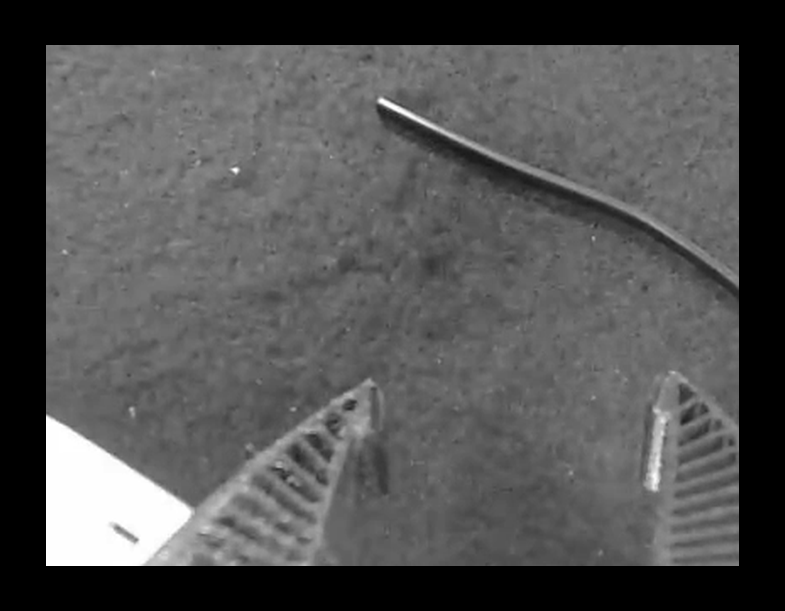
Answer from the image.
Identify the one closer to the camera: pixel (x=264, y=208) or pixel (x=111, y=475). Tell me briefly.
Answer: Pixel (x=111, y=475) is closer to the camera.
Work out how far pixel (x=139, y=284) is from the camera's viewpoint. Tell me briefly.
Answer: Roughly 170 mm.
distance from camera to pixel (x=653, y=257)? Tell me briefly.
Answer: It's about 165 mm away.
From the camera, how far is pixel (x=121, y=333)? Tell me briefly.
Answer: It's about 166 mm away.
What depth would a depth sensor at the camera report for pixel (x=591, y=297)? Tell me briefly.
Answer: Maybe 163 mm.
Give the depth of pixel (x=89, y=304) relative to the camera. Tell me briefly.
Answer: Estimated at 169 mm.
